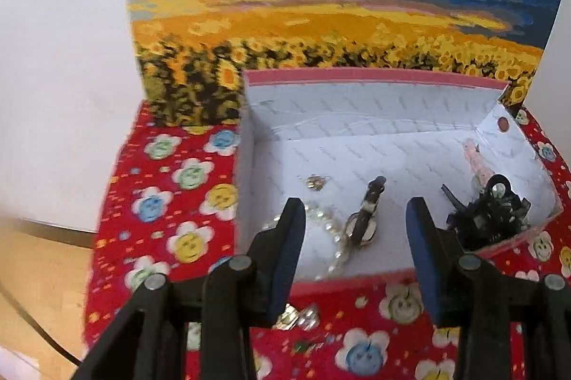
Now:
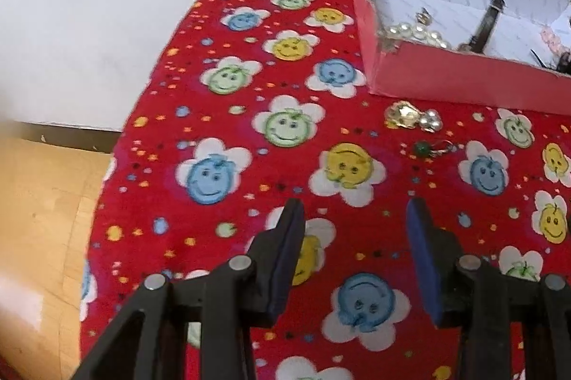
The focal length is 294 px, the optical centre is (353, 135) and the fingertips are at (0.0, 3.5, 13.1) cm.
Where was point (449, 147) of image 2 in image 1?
[327, 340]
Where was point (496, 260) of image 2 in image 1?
out of view
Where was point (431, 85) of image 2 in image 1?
[312, 279]
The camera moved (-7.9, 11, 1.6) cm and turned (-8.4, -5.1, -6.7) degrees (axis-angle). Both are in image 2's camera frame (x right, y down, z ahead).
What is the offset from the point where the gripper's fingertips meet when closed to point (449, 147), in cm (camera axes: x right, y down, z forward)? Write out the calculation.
In image 1: (327, 340)
Lens distortion: too large to triangulate
Depth by eye ≈ 17.7 cm
Right of the camera ≈ 6.0 cm
Down from the camera ≈ 0.7 cm
Offset = (right, down, depth) - fingertips = (6.0, 0.7, 17.7) - (0.0, 3.5, 13.1) = (6.0, -2.8, 4.6) cm
If I closed now, would that point be between the fingertips? no
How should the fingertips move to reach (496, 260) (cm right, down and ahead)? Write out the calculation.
In image 1: out of view, so can't triangulate
Depth by eye ≈ 13.8 cm
Right of the camera ≈ 8.0 cm
Down from the camera ≈ 6.9 cm
Offset = (right, down, depth) - fingertips = (8.0, 6.9, 13.8) - (0.0, 3.5, 13.1) = (8.0, 3.4, 0.7) cm
If I closed now, would that point be between the fingertips? no
